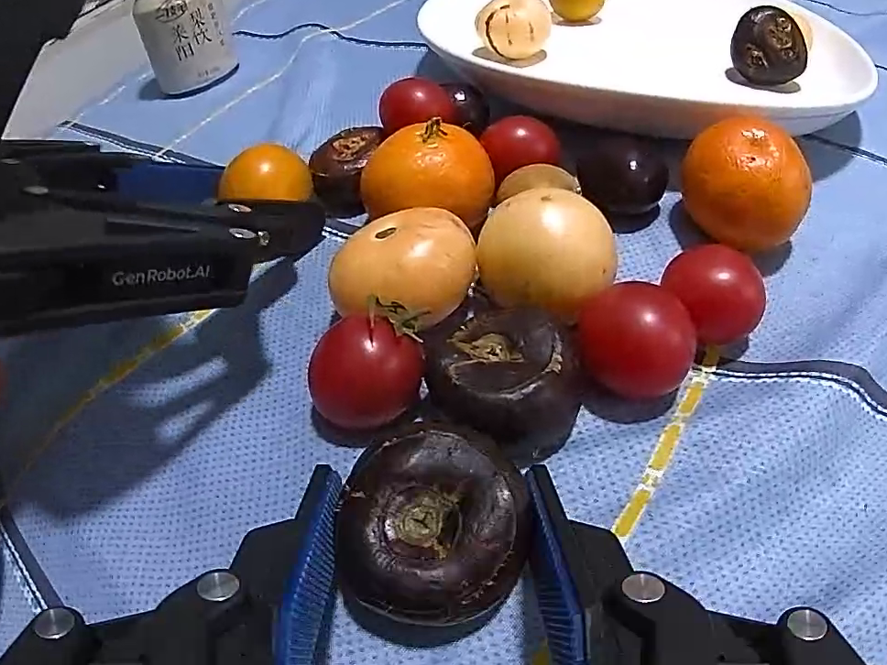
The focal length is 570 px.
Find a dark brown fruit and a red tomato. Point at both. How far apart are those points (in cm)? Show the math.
Dark brown fruit: at (503, 373), depth ≈ 13.3 cm
Red tomato: at (636, 332), depth ≈ 13.2 cm
Difference in the image plane ≈ 3.4 cm
Depth difference = 13.3 - 13.2 = 0.1 cm
Distance = √(difference in the image plane² + depth difference²) = √(3.4² + 0.1²) = 3.4 cm
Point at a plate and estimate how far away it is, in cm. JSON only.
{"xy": [646, 67], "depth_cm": 26.8}
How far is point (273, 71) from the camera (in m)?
0.35
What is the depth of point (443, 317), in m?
0.15
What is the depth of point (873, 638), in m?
0.09
